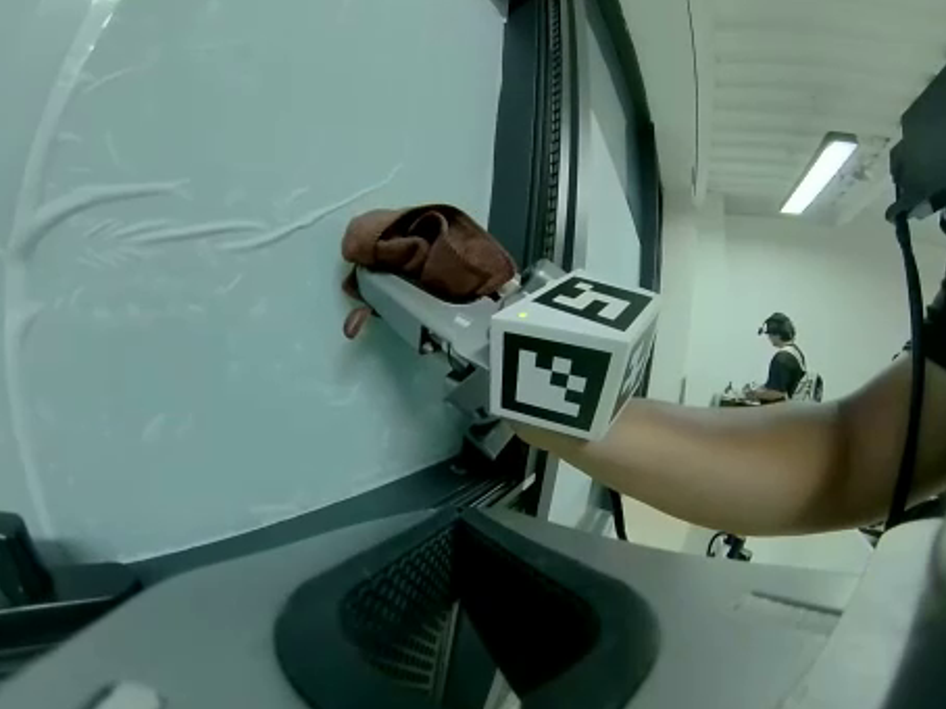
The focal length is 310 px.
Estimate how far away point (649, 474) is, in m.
0.18
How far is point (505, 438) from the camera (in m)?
0.26
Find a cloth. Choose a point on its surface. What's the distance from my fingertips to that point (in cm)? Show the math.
Where the fingertips would meet: at (481, 504), depth ≈ 11.0 cm
Cloth: at (428, 255), depth ≈ 19.5 cm
Ahead = object depth - fingertip depth = 19.5 - 11.0 = 8.5 cm
Right of the fingertips ≈ -2.8 cm
Down from the fingertips ≈ -12.0 cm
Distance = sqrt(ahead^2 + right^2 + down^2) = sqrt(8.5^2 + (-2.8)^2 + (-12.0)^2) = 15.0 cm
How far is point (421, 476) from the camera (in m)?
0.32
